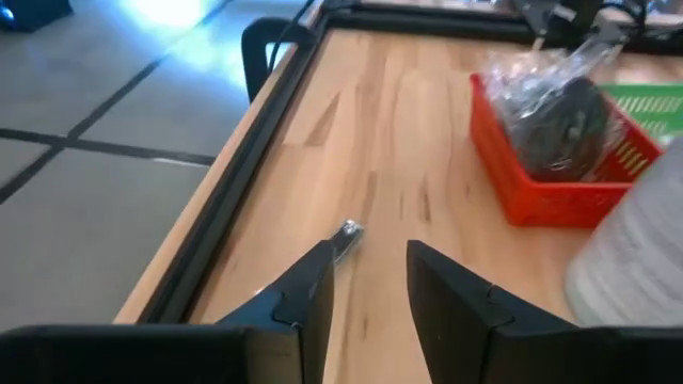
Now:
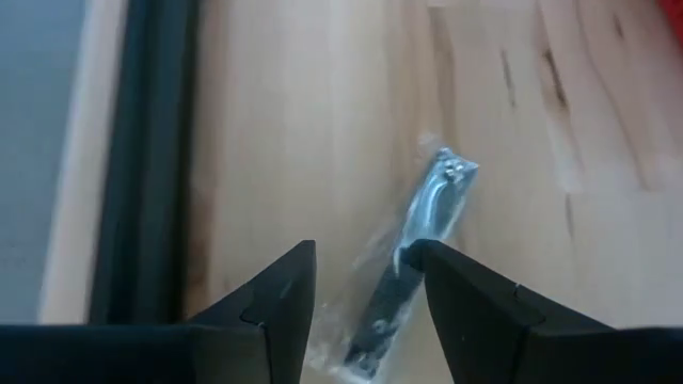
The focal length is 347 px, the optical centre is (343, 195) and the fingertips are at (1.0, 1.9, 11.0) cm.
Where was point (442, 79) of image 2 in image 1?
[367, 200]
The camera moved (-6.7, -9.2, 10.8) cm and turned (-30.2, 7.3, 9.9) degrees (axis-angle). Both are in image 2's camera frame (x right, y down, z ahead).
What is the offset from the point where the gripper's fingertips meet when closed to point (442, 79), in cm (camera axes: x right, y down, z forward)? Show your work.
In image 1: (367, 200)
Lens distortion: small
Without the rotation = (367, 200) rotated by (30.2, -7.3, -9.9) degrees = (305, 0)
Parallax in x = 305 - 442 = -137 px
Pixels from centre = 305 - 343 = -38 px
Depth = (focal length * move right - pixels from centre * move ahead) / parallax = (347 * (-6.7) - (-38) * 10.8) / (-137) = (-2324.9 - (-410.4)) / (-137) = -1914.5 / (-137) = 14.0 cm
Right of the camera = (x - centre x) * depth / focal length = (442 - 343) * 14.0 / 347 = 4.0 cm
Down from the camera = (y - centre y) * depth / focal length = (79 - 195) * 14.0 / 347 = -4.7 cm
From the fingertips = (right, down, depth) - fingertips = (4.0, -4.7, 14.0) - (1.0, 1.9, 11.0) = (3.0, -6.6, 3.0) cm
Between the fingers? no
